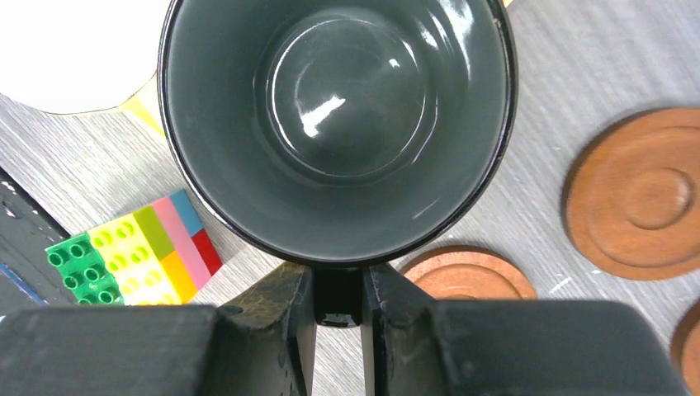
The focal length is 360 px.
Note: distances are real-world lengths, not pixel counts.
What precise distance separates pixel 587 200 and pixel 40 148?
1.228 feet

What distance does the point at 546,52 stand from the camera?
0.209 metres

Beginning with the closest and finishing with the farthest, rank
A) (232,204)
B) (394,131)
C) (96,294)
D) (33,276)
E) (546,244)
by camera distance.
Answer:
1. (232,204)
2. (394,131)
3. (96,294)
4. (546,244)
5. (33,276)

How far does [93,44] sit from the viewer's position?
120 millimetres

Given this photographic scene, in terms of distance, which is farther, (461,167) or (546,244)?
(546,244)

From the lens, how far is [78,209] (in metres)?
0.265

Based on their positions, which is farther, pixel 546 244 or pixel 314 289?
pixel 546 244

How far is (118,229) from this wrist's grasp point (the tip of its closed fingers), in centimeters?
13.5

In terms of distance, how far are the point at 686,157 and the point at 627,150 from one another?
35 mm

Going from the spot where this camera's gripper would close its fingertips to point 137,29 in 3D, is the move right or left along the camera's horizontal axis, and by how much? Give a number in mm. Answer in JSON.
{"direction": "left", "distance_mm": 66}

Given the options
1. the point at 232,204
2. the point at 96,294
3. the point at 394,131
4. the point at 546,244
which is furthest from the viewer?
the point at 546,244

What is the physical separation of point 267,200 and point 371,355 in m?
0.056

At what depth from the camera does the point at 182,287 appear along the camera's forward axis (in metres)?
0.217

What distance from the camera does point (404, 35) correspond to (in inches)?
4.64

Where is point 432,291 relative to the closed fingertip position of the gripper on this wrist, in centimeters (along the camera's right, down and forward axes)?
(6.4, 4.4, 9.9)

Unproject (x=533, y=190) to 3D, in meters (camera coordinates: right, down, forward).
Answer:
(0.123, -0.008, 0.232)

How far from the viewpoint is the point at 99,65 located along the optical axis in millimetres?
122

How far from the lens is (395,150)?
13.0 cm

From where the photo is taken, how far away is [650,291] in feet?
0.802

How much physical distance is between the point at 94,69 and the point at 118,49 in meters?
0.012

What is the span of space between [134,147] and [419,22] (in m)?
0.221

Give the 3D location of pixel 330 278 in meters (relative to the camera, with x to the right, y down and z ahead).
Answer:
(-0.005, 0.024, 0.115)

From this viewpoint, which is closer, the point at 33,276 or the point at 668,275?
the point at 668,275

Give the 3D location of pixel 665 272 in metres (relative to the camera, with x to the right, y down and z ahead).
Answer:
(0.208, 0.046, 0.229)

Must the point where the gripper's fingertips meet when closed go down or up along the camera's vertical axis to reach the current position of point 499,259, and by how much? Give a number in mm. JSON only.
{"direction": "down", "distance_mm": 20}

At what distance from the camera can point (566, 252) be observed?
0.242 meters

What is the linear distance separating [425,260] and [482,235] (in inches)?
1.70
